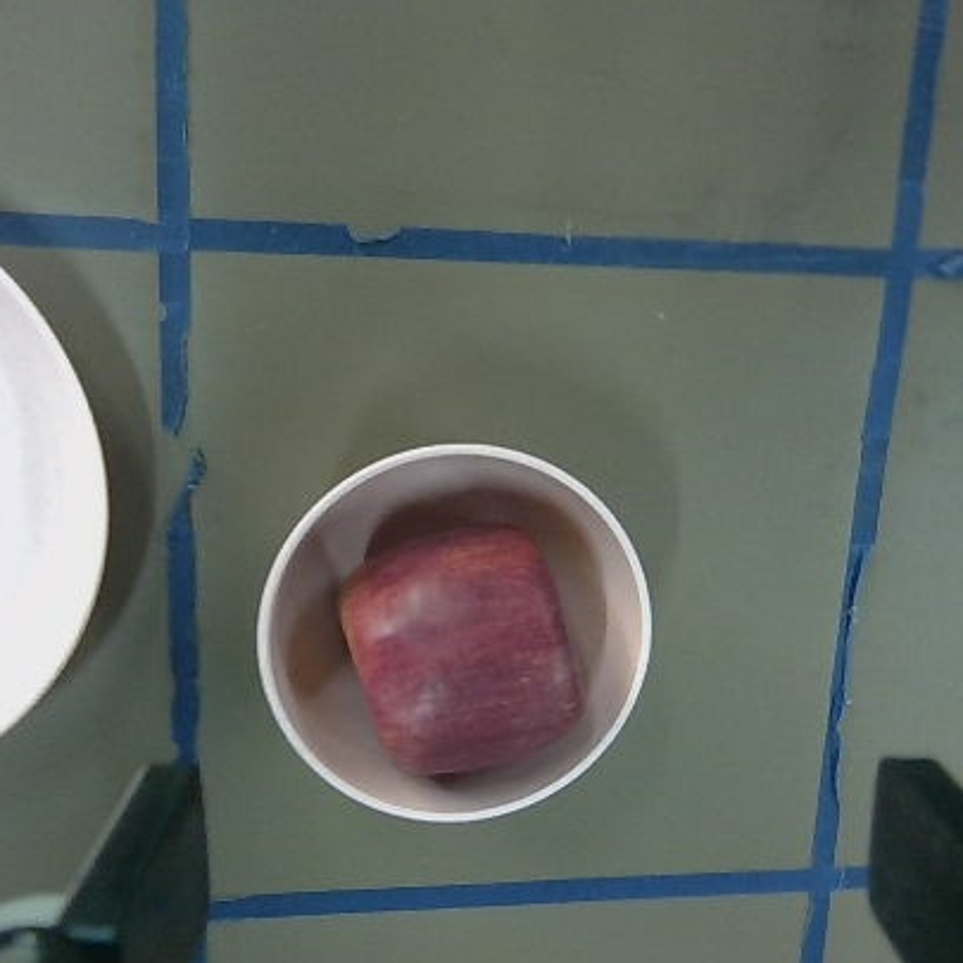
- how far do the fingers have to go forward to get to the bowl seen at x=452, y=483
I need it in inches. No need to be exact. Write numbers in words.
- eight inches
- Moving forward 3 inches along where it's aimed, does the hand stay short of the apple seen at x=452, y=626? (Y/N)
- Y
